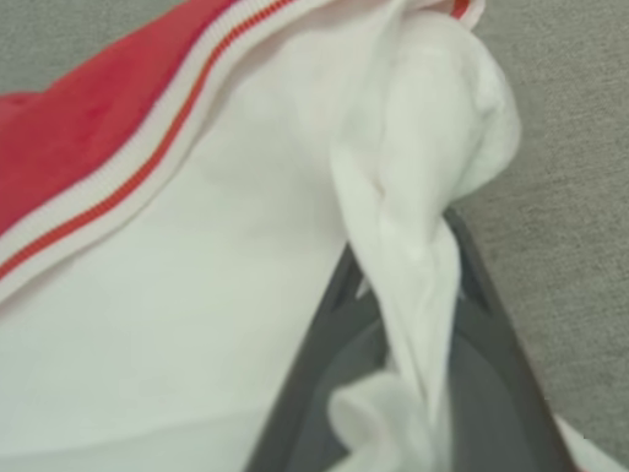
### How far is point x=542, y=148 from me, looking through this camera? No need to be exact. Answer in a sentence.
The z-distance from the camera to point x=542, y=148 is 168 millimetres.

### Does point x=592, y=321 fall at a range of less than 71 millimetres from the camera?
No

### I want the one farther from the camera, point x=616, y=250 or point x=618, y=31. Answer in a sentence.
Of point x=616, y=250 and point x=618, y=31, the camera is farther from point x=618, y=31.

### Estimate how far from the lens point x=581, y=189 is. No need to be exact. Answer in a sentence.
The depth at point x=581, y=189 is 158 millimetres.

